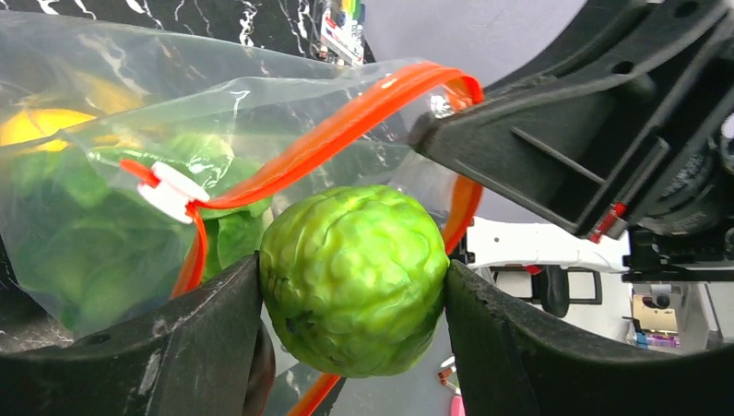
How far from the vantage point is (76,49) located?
0.31m

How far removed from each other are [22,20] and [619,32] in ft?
1.23

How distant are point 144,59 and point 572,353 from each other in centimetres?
40.0

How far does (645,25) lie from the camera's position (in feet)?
0.53

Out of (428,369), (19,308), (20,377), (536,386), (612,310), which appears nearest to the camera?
(20,377)

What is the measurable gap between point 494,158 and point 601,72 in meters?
0.05

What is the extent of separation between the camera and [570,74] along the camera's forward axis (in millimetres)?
158

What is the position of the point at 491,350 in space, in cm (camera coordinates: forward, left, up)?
(9.4, -3.0, -3.4)

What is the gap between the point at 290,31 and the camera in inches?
20.03

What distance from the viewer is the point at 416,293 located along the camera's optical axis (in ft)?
0.40

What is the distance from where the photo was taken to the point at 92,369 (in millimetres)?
54

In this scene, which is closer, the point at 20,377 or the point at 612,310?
the point at 20,377

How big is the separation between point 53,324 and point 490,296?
0.31 metres

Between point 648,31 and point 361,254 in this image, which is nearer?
point 361,254

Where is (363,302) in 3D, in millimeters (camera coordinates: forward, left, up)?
(115, 1, -27)

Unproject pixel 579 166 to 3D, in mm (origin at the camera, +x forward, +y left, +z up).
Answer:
(164, -87, 17)

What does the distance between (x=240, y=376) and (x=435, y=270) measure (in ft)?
0.22

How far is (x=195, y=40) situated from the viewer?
0.39 m

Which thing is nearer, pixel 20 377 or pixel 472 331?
pixel 20 377

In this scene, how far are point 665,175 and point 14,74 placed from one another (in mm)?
394

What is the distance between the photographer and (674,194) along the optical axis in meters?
0.20

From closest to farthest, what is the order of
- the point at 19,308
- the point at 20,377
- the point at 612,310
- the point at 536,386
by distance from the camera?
the point at 20,377, the point at 536,386, the point at 19,308, the point at 612,310

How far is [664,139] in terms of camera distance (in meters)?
0.17
